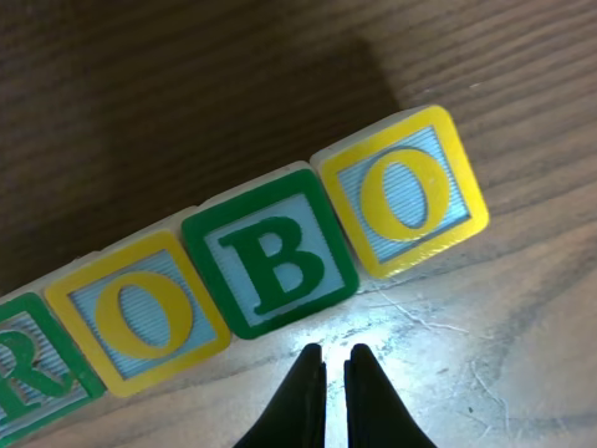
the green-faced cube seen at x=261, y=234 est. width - 3.0 centimetres
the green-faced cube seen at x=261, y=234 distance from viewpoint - 8.3 centimetres
